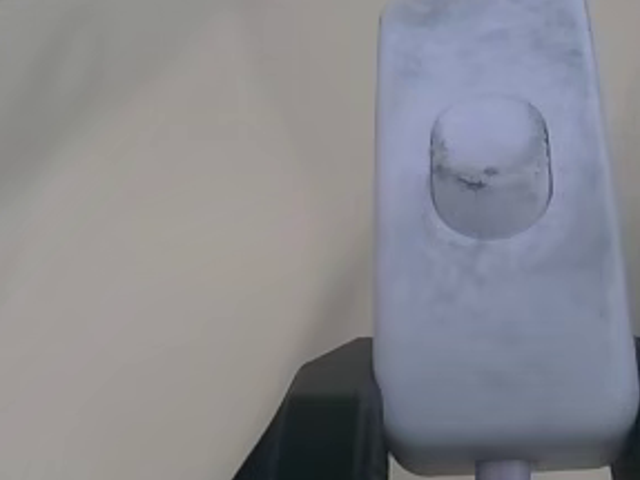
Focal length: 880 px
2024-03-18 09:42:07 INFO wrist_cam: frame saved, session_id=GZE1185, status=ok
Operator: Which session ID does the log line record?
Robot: GZE1185
Operator: How far back is the spot at pixel (16, 260) relative to the switch seen at (505, 257), as seen by the camera? Answer in a sentence.
Robot: Relative to the camera, the spot at pixel (16, 260) is deeper than the switch seen at (505, 257) by 166 mm.
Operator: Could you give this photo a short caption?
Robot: Scuffed switch up close, near dark gripper fingers
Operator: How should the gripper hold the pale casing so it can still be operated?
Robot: By its sides, leaving the rocker clear
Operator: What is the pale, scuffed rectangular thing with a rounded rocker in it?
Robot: An inline cord switch
